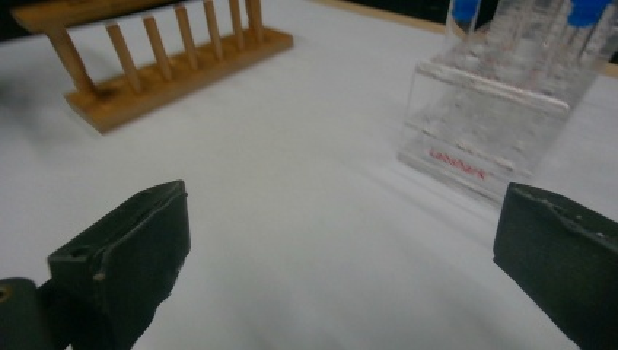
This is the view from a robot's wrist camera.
1. Taking pixel (128, 286) as the closer one, how much farther is pixel (32, 129) in inches? Format: JSON
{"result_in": 8.4}
2. Which sits further from the lens, pixel (384, 139) or pixel (368, 255)? Format: JSON
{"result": "pixel (384, 139)"}
3. Pixel (120, 53) and pixel (411, 247): which of them is farther from the lens? Format: JSON
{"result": "pixel (120, 53)"}
4. Depth of pixel (454, 334) from the viewer in inches? Format: JSON
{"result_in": 5.6}
5. Please determine how far apart pixel (32, 129) and pixel (120, 53) are. Use inches. Format: JSON
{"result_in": 4.2}
6. How far off is pixel (128, 286) from pixel (384, 139) in inches? Format: JSON
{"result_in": 8.6}
